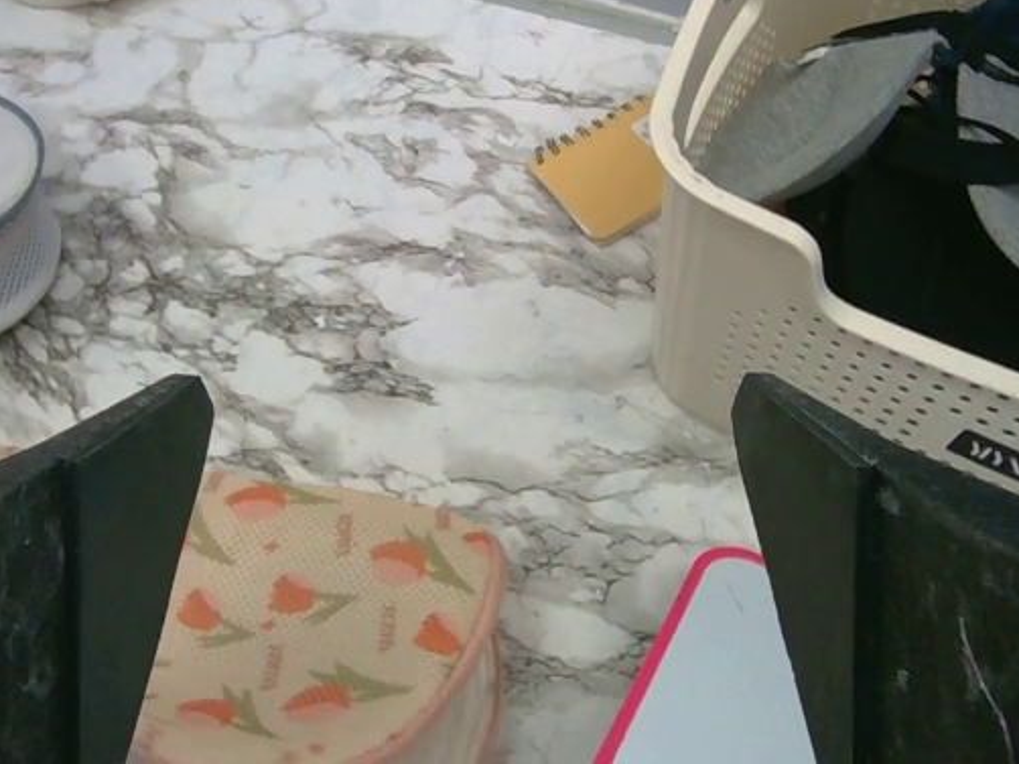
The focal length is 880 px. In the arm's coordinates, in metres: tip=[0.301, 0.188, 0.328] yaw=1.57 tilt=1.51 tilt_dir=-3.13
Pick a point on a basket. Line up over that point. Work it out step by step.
Basket: at (778, 297)
Going straight down, the gripper lands at: (531, 727)
Gap right in the image ≈ 0.106 m
Gap up in the image ≈ 0.125 m
Image right, in the arm's axes = (cos(yaw), sin(yaw)) = (cos(1.57), sin(1.57)) = (0.001, 1.000)
Image up, in the arm's axes = (-sin(yaw), cos(yaw)) = (-1.000, 0.001)
Move = gap right × image right + gap up × image up = 0.106 × (0.001, 1.000) + 0.125 × (-1.000, 0.001) = (-0.125, 0.106) m
Goal = tip + move = (0.301, 0.188) + (-0.125, 0.106) = (0.176, 0.294) m
Length of the move = √((-0.125)² + 0.106²) = 0.164 m
Already lined up (within 0.02 m)? 0.164 ≥ 0.02, so no
